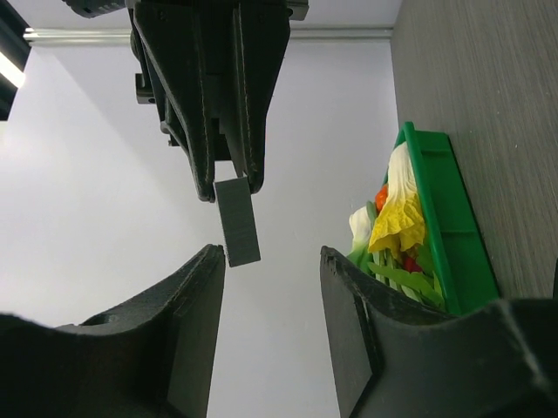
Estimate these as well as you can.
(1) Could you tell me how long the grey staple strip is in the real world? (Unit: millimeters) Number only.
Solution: 33
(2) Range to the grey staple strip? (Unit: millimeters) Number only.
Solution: 123
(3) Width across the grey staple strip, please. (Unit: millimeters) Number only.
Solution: 12
